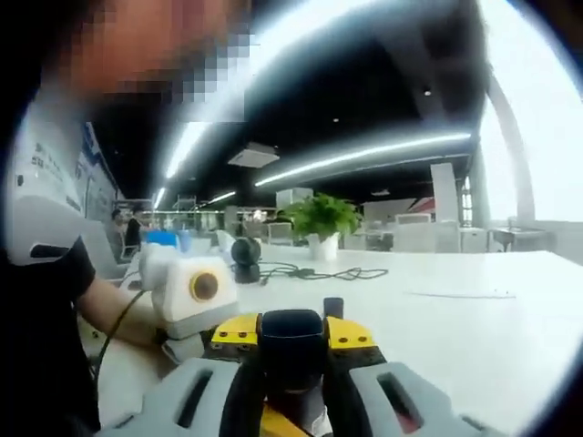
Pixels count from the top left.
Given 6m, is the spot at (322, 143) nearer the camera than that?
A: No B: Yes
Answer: B
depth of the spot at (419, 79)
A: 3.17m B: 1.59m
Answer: B
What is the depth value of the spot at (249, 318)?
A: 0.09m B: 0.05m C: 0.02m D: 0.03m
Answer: A
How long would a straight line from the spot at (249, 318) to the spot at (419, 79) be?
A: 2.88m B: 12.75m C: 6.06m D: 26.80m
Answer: A
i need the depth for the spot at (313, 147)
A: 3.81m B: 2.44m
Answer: A
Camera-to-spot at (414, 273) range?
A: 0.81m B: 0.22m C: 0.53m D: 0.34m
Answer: C
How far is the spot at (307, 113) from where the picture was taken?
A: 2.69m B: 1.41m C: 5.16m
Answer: A
